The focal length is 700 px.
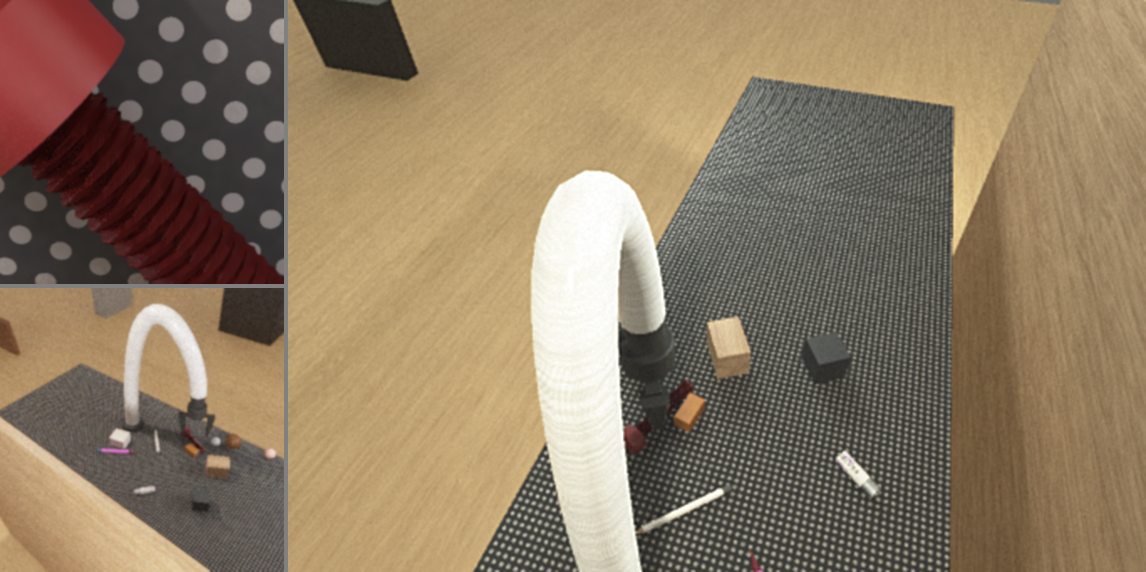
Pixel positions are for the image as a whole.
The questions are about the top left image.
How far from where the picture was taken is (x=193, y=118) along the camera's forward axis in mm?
144

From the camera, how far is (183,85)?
14.1 centimetres

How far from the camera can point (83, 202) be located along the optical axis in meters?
0.125

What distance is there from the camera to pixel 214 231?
0.131 m

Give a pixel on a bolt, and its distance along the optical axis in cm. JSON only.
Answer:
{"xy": [131, 197], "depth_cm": 12.3}
